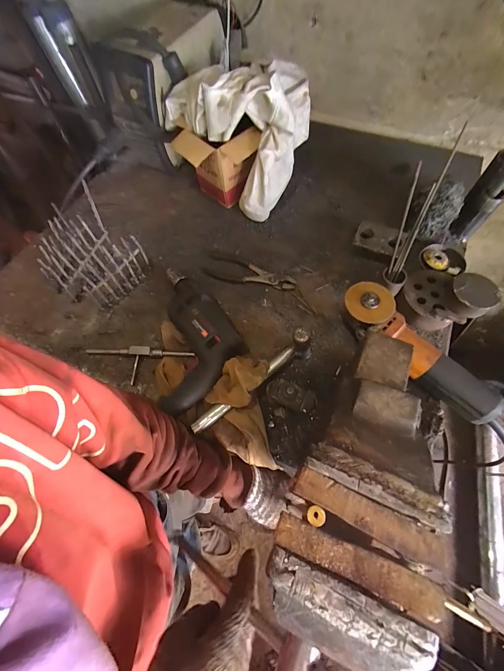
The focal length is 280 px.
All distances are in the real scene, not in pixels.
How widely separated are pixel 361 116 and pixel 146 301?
74.3cm

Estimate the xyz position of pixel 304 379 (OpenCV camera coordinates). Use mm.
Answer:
(94, 79, 499)

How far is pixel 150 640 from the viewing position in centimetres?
34.3

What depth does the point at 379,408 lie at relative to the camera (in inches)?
11.60

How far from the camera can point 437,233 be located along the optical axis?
57.3cm

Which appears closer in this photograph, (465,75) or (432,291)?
(432,291)

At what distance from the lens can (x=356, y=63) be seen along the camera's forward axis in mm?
664

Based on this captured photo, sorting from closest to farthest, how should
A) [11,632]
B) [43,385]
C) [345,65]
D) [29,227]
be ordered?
1. [11,632]
2. [43,385]
3. [345,65]
4. [29,227]

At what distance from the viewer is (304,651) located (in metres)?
0.265

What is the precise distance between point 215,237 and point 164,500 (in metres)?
0.542

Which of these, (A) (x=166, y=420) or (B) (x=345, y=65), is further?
(B) (x=345, y=65)

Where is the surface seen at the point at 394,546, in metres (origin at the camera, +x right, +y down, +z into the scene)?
(0.113, 0.169, 0.223)

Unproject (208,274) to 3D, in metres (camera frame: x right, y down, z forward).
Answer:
(-0.093, -0.129, 0.593)

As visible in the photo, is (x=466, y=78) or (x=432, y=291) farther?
(x=466, y=78)

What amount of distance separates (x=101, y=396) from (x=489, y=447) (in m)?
1.406

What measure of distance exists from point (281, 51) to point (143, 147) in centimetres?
40.8

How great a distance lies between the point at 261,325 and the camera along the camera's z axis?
0.551 meters

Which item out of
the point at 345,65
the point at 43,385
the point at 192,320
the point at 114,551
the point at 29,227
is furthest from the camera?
the point at 29,227

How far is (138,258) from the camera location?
1.877ft

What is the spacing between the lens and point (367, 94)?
0.702 metres

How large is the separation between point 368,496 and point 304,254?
49.3 cm

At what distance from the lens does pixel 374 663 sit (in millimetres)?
200

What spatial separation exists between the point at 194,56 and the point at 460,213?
0.662 metres
